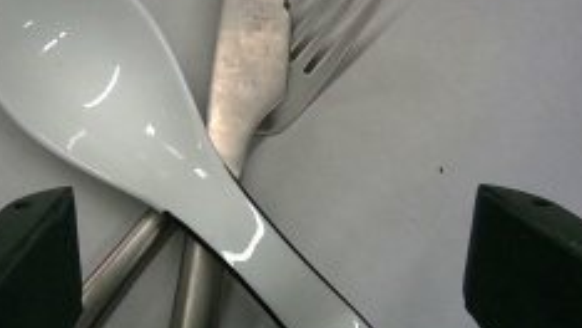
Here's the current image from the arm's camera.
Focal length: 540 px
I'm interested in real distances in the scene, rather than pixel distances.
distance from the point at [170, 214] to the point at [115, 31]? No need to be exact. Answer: 2 inches
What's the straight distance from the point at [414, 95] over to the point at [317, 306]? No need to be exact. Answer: 3 inches
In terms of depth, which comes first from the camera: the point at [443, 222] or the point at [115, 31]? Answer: the point at [115, 31]
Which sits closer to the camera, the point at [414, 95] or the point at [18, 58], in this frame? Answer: the point at [18, 58]
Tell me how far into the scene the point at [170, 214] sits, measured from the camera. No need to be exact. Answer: 5 inches
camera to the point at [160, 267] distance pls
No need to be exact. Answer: 5 inches
